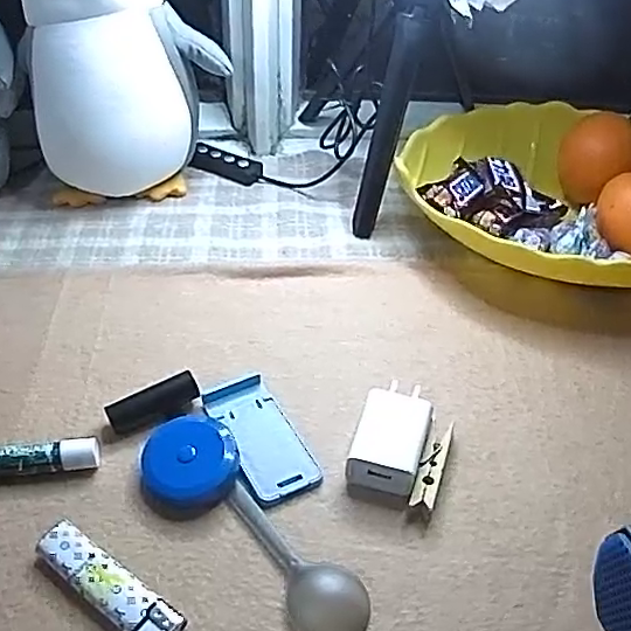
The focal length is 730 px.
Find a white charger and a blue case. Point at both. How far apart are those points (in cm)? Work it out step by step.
White charger: pixel (397, 421), depth ≈ 36.0 cm
Blue case: pixel (281, 467), depth ≈ 36.2 cm
Difference in the image plane ≈ 6.4 cm
Depth difference = 36.2 - 36.0 = 0.2 cm
Distance = sqrt(difference in the image plane^2 + depth difference^2) = sqrt(6.4^2 + 0.2^2) = 6.4 cm
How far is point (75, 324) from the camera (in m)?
0.443
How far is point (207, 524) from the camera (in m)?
0.341
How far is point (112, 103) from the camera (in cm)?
48.3
